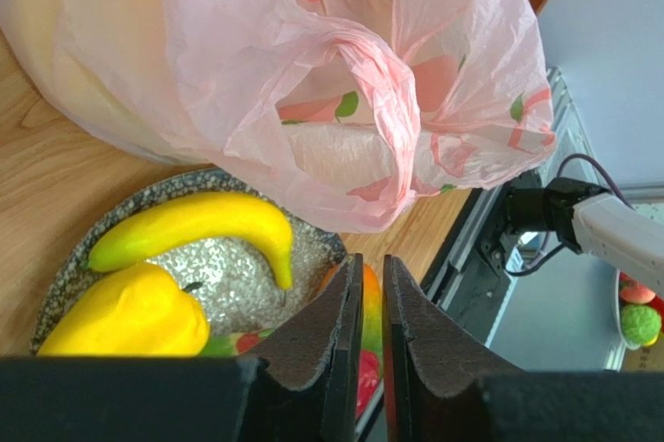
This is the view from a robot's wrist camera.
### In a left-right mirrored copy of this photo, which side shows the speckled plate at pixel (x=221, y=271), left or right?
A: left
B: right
B

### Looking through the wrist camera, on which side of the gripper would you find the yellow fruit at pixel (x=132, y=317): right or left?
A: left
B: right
A

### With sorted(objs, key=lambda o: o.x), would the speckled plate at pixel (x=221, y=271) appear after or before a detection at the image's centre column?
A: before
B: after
A

